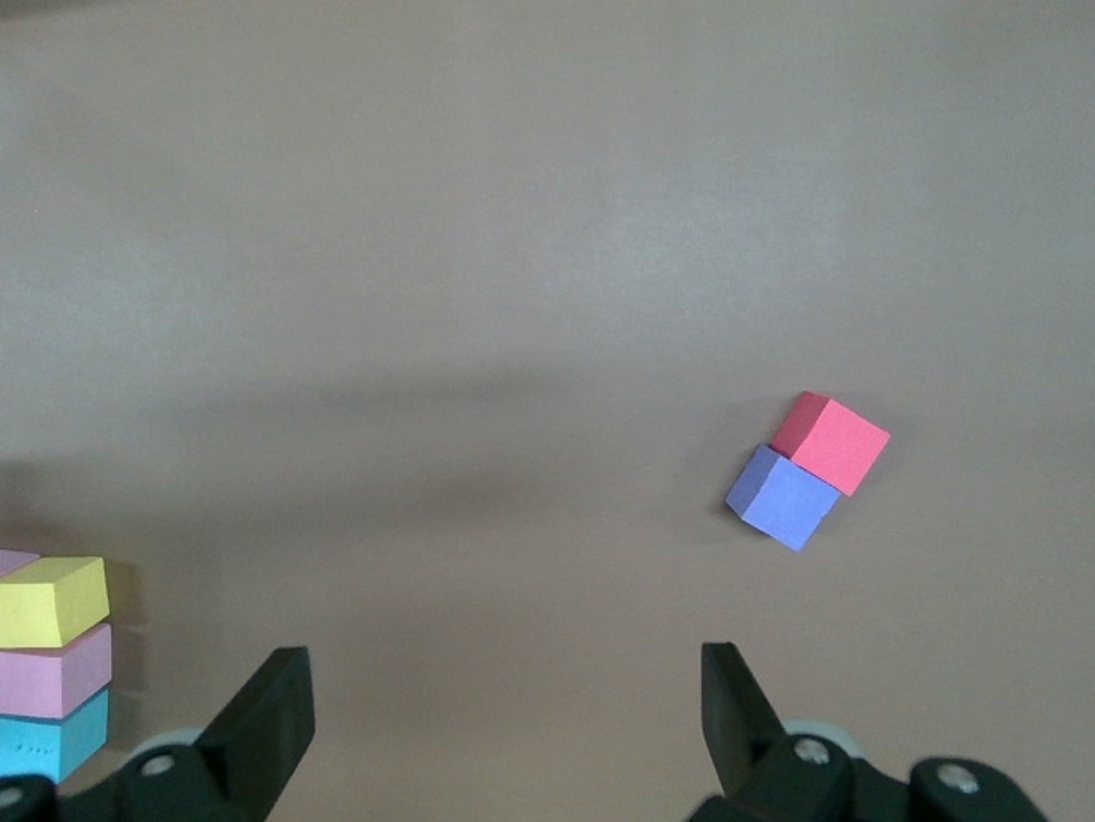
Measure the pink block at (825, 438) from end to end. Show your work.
True size ≈ 7.5 cm
Endpoints: (789, 416), (870, 465)
Apparent size = √((870 - 789)² + (465 - 416)²) = 95 px
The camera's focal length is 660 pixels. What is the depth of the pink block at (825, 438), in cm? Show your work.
Distance = focal length · true size / apparent size = 660 · 7.5 / 95 = 52.1 cm
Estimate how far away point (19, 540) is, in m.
0.639
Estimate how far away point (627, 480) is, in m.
0.603
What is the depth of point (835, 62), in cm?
54.2
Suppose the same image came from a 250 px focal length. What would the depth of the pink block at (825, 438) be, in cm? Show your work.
Distance = focal length · true size / apparent size = 250 · 7.5 / 95 = 19.7 cm
